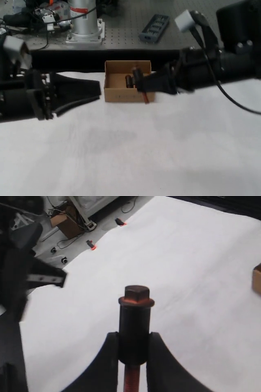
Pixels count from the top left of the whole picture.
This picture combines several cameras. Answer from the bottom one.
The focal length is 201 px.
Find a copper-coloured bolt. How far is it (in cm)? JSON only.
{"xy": [136, 295], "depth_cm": 10.4}
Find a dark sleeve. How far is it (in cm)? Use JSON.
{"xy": [134, 331], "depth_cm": 10.6}
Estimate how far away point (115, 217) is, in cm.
213.2
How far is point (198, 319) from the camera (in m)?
0.36
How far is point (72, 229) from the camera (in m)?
2.24
